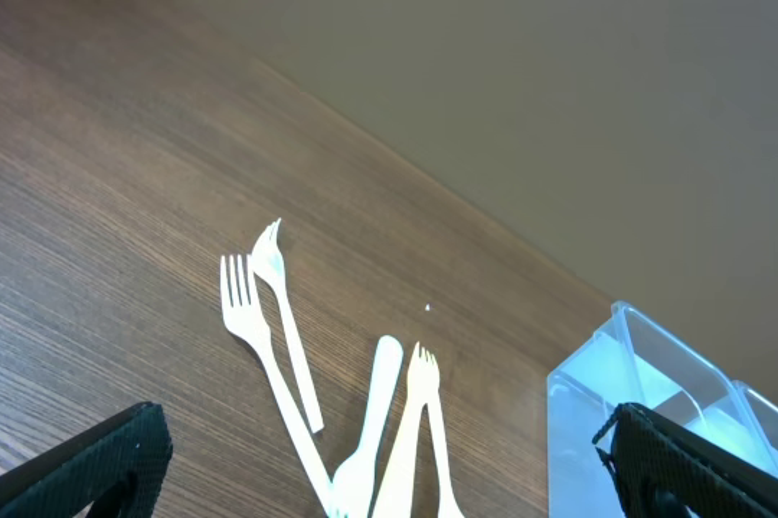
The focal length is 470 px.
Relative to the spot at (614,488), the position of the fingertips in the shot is higher.
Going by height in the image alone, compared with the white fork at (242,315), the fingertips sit lower.
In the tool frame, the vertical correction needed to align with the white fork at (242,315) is 92 millimeters down.
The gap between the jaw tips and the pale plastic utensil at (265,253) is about 273 millimeters.
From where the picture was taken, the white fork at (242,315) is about 300 millimeters away.
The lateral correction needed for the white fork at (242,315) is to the left.
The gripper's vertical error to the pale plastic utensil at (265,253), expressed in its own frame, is 77 millimeters down.
